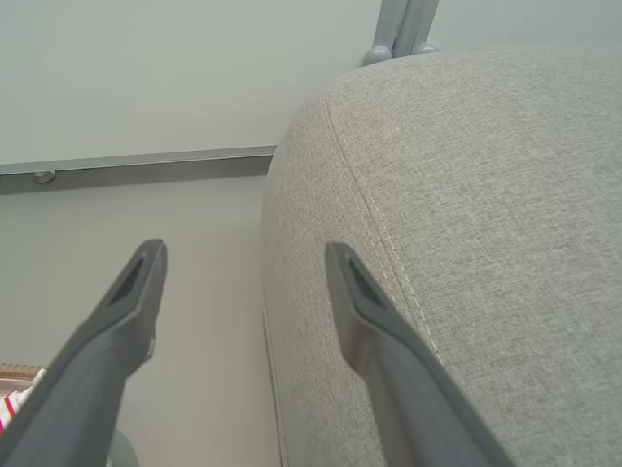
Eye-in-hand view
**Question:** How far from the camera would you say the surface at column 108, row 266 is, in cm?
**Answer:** 55.1

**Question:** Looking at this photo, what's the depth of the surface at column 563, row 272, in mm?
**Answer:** 179

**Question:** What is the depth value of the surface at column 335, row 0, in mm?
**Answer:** 517

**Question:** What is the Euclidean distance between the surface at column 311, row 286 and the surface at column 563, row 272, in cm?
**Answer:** 11.7

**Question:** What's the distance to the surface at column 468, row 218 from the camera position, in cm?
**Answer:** 20.3

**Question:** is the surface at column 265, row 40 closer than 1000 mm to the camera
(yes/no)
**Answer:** yes

